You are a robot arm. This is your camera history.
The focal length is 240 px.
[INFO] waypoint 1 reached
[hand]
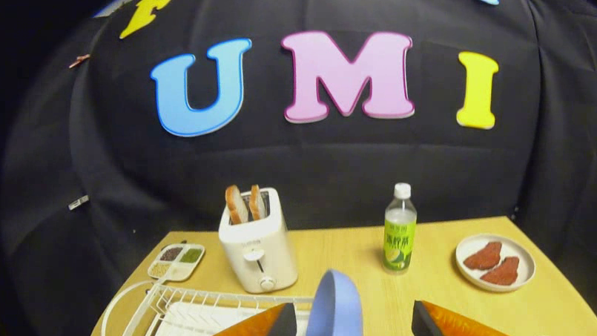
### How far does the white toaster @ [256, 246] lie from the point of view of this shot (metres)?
0.376 m

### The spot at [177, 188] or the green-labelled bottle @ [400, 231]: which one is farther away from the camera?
the spot at [177, 188]

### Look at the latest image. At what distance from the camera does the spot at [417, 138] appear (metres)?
0.601 m

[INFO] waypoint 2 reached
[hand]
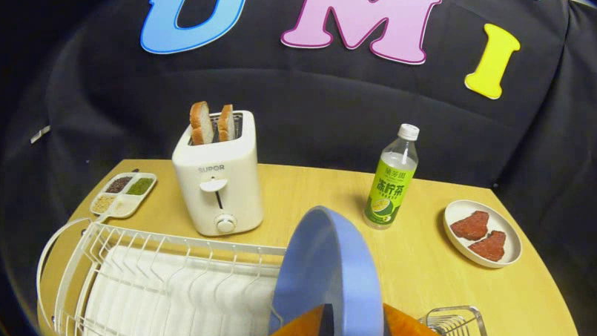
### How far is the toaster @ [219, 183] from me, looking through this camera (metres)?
0.295 m

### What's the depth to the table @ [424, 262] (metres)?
0.321 m

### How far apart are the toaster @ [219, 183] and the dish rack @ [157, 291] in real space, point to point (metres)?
0.188 m

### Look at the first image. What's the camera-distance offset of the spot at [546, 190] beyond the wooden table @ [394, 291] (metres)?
0.171 m

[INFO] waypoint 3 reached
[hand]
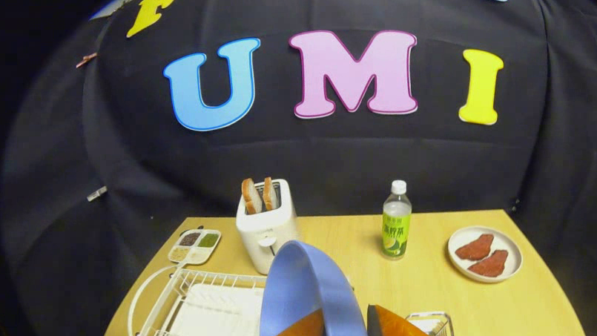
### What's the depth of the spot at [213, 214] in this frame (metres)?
0.817 m

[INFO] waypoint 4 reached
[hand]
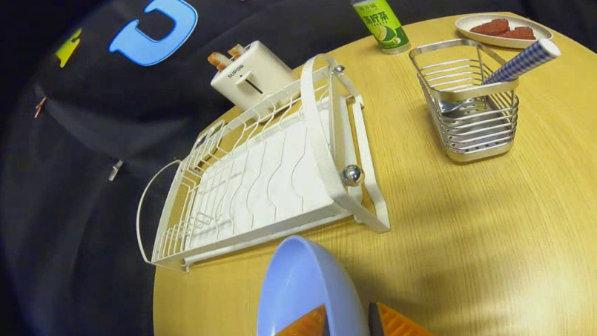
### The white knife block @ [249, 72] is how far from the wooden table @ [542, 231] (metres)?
0.461 m

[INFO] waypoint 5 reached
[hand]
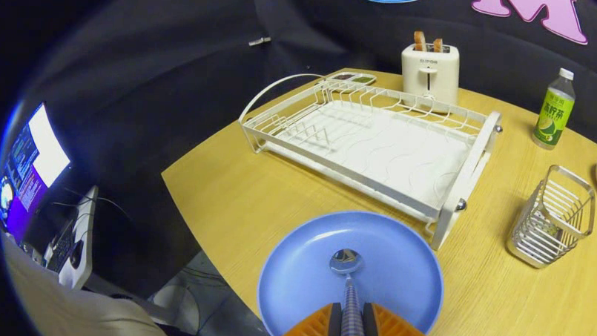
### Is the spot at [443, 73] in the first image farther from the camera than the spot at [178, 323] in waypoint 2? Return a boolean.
true

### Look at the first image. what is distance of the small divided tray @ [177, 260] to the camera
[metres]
0.515 m

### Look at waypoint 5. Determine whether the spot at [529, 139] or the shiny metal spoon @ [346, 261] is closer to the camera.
the shiny metal spoon @ [346, 261]

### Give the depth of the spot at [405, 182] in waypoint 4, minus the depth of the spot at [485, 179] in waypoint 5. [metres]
-0.059 m

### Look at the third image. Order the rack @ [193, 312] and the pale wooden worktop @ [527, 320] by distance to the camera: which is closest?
the pale wooden worktop

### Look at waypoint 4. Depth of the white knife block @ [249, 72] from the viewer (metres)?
0.393 m

